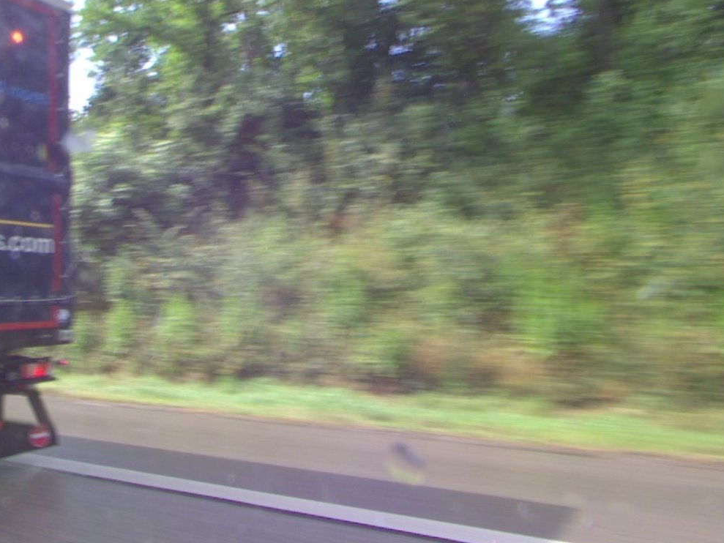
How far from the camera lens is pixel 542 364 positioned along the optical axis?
35.7 ft

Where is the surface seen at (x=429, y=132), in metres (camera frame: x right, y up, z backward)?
(1.50, 3.10, -17.15)

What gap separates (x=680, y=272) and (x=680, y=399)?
6.47 feet

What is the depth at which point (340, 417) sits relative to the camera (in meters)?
8.92

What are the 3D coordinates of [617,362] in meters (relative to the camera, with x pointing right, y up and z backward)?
(3.37, -1.19, -10.27)

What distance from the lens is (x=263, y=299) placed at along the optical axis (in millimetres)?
13504

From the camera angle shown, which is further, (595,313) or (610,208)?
(610,208)

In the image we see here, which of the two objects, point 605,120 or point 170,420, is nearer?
point 170,420

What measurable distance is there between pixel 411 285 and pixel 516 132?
421cm

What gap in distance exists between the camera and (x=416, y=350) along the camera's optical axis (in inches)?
460

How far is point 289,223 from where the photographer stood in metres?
16.5

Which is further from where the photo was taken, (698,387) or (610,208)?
(610,208)

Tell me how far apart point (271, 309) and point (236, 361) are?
4.25 feet

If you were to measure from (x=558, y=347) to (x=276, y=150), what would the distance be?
9336mm

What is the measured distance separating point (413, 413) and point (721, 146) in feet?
26.2

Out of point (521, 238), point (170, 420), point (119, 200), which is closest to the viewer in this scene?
point (170, 420)

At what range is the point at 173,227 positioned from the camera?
16624 mm

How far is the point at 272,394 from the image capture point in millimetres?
11083

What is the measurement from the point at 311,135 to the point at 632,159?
7758mm

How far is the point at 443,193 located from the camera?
14714 millimetres

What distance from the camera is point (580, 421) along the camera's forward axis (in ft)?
28.5

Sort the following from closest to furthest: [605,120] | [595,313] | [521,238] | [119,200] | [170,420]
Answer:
1. [170,420]
2. [595,313]
3. [521,238]
4. [605,120]
5. [119,200]

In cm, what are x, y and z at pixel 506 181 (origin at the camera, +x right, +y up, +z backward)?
(270, 165, -1440)
